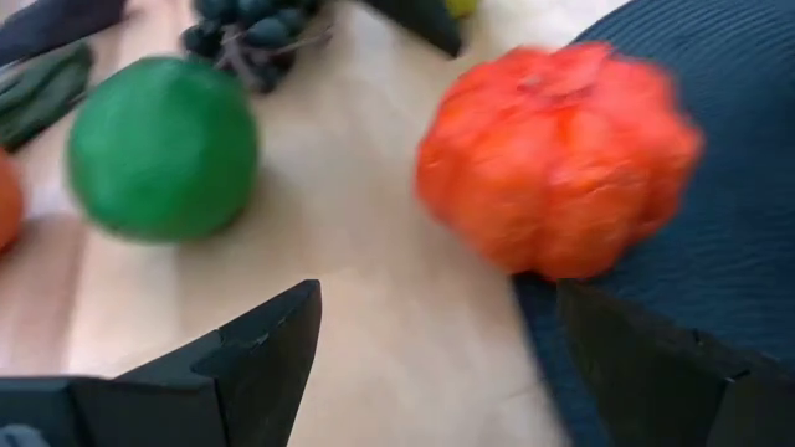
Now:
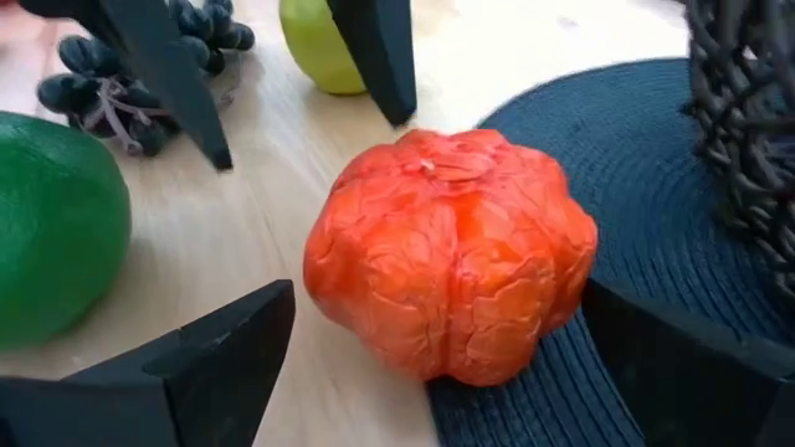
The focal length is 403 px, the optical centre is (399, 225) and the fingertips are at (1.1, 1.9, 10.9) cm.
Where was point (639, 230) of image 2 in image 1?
[745, 142]
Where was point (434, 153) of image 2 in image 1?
[536, 70]
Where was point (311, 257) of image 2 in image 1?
[422, 162]
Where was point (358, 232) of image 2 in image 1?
[465, 141]
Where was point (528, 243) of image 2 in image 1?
[620, 152]
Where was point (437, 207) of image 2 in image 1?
[537, 120]
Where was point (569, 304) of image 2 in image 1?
[661, 210]
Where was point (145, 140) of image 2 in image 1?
[266, 78]
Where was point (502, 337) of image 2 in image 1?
[588, 235]
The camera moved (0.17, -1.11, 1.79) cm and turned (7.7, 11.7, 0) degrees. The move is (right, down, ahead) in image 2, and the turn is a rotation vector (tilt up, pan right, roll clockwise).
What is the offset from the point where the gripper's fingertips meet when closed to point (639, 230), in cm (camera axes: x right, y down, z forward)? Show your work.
Same point in image 1: (745, 142)
Lens distortion: small
With the camera's turn undone = (745, 142) rotated by (-7.7, -11.7, 0) degrees = (618, 205)
Disparity in y = 205 - 230 = -25 px
Pixels from centre = 205 - 225 = -20 px
Depth = (focal length * move down - pixels from centre * move ahead) / disparity = (403 * (-1.11) - (-20) * 1.79) / (-25) = (-447.33 - (-35.8)) / (-25) = -411.53 / (-25) = 16.5 cm
Right of the camera = (x - centre x) * depth / focal length = (639 - 399) * 16.5 / 403 = 9.8 cm
Down from the camera = (y - centre y) * depth / focal length = (230 - 225) * 16.5 / 403 = 0.2 cm
Offset = (right, down, depth) - fingertips = (9.8, 0.2, 16.5) - (1.1, 1.9, 10.9) = (8.7, -1.7, 5.6) cm
Would closing now pinch that exact spot? no
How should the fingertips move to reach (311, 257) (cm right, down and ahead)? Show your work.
Same point in image 1: (422, 162)
Lens distortion: small
With the camera's turn undone = (422, 162) rotated by (-7.7, -11.7, 0) degrees = (339, 217)
Disparity in y = 217 - 257 = -40 px
Pixels from centre = 217 - 225 = -8 px
Depth = (focal length * move down - pixels from centre * move ahead) / disparity = (403 * (-1.11) - (-8) * 1.79) / (-40) = (-447.33 - (-14.32)) / (-40) = -433.01 / (-40) = 10.8 cm
Right of the camera = (x - centre x) * depth / focal length = (311 - 399) * 10.8 / 403 = -2.4 cm
Down from the camera = (y - centre y) * depth / focal length = (257 - 225) * 10.8 / 403 = 0.9 cm
Offset = (right, down, depth) - fingertips = (-2.4, 0.9, 10.8) - (1.1, 1.9, 10.9) = (-3.5, -1.0, -0.1) cm
Would closing now pinch that exact spot? maybe
